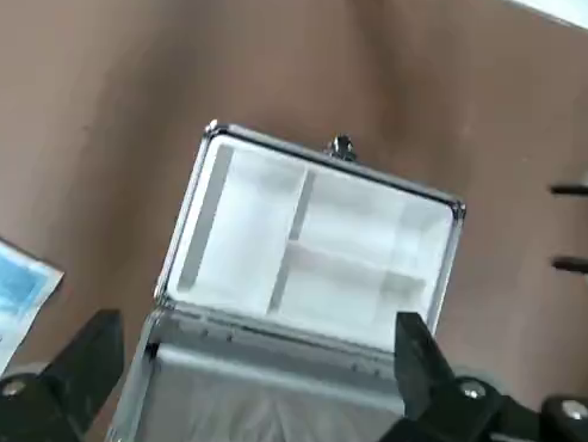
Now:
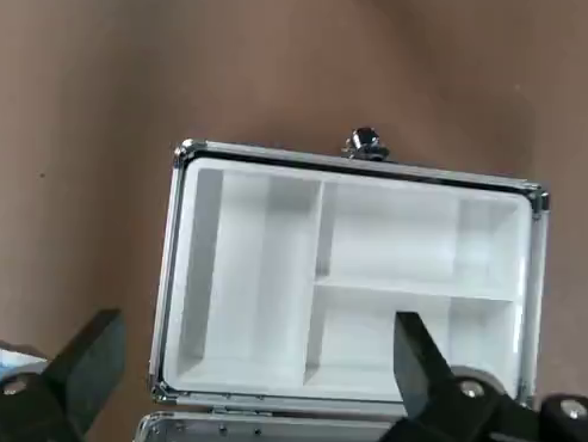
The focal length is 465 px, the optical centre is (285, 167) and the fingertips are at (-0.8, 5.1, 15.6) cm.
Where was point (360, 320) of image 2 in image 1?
[315, 278]
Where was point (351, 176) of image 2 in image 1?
[328, 169]
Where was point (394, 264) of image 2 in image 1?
[347, 241]
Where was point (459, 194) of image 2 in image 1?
[404, 197]
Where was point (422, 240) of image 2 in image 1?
[371, 227]
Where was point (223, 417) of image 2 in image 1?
[207, 323]
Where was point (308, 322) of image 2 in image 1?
[277, 272]
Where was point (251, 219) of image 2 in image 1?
[248, 187]
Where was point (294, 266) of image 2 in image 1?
[273, 228]
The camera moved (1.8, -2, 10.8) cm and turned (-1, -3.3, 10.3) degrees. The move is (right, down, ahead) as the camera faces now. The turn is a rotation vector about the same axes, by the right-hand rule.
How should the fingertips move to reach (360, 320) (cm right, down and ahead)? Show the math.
Same point in image 1: (315, 278)
Lens distortion: small
With the camera's turn undone = (315, 278) rotated by (1, 3.3, -10.3) degrees = (360, 261)
Disparity in y = 261 − 320 = -59 px
Pixels from centre = 261 − 167 = 94 px
Depth = (focal length × move down − pixels from centre × move ahead) / disparity = (465 × (-2) − 94 × 10.8) / (-59) = (-930 − 1015.2) / (-59) = -1945.2 / (-59) = 33.0 cm
Right of the camera = (x − centre x) × depth / focal length = (360 − 285) × 33.0 / 465 = 5.3 cm
Down from the camera = (y − centre y) × depth / focal length = (320 − 167) × 33.0 / 465 = 10.9 cm
Offset = (right, down, depth) − fingertips = (5.3, 10.9, 33.0) − (-0.8, 5.1, 15.6) = (6.1, 5.8, 17.4) cm
If I closed now, would that point be between the fingertips? no
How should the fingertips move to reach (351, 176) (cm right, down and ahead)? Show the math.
Same point in image 1: (328, 169)
Lens distortion: small
With the camera's turn undone = (328, 169) rotated by (1, 3.3, -10.3) degrees = (354, 151)
Disparity in y = 151 − 176 = -25 px
Pixels from centre = 151 − 167 = -16 px
Depth = (focal length × move down − pixels from centre × move ahead) / disparity = (465 × (-2) − (-16) × 10.8) / (-25) = (-930 − (-172.8)) / (-25) = -757.2 / (-25) = 30.3 cm
Right of the camera = (x − centre x) × depth / focal length = (351 − 285) × 30.3 / 465 = 4.3 cm
Down from the camera = (y − centre y) × depth / focal length = (176 − 167) × 30.3 / 465 = 0.6 cm
Offset = (right, down, depth) − fingertips = (4.3, 0.6, 30.3) − (-0.8, 5.1, 15.6) = (5.1, -4.5, 14.7) cm
If I closed now, would that point be between the fingertips? no
